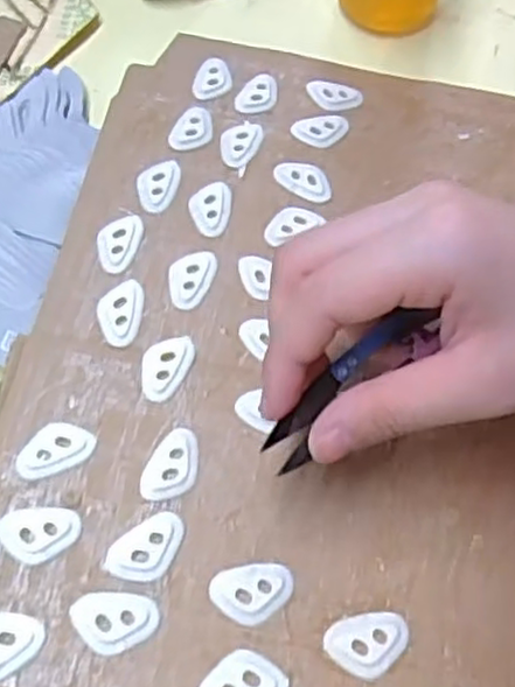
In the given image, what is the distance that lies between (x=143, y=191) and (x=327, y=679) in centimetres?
18.6

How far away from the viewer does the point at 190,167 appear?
1.081ft

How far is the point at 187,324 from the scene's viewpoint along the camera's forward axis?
0.304 meters

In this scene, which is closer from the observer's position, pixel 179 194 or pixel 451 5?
pixel 179 194

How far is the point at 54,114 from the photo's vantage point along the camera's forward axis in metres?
0.357

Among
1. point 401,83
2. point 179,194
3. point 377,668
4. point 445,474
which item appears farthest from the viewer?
point 401,83

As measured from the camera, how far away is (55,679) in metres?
0.253

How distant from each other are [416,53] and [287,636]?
10.66 inches

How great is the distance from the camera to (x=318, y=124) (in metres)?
0.344

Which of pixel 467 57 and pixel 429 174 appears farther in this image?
pixel 467 57

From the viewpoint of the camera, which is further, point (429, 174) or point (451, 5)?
point (451, 5)

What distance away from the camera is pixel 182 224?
318 mm

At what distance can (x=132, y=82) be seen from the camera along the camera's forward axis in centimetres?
34.9

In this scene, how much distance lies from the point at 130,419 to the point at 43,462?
32mm

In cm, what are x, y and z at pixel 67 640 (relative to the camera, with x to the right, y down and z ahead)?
(-5.7, 8.7, 25.7)

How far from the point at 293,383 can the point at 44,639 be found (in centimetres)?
10.6

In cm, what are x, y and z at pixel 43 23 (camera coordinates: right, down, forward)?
(-10.9, -16.2, 38.6)

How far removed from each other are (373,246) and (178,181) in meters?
0.118

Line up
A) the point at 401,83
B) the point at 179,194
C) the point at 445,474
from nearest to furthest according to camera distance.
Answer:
the point at 445,474 < the point at 179,194 < the point at 401,83

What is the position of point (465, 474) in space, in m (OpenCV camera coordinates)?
(0.072, 0.044, 0.291)

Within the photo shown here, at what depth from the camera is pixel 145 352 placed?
298 mm

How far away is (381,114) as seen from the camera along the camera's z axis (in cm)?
35.3

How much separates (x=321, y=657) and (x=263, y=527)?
4.1 cm
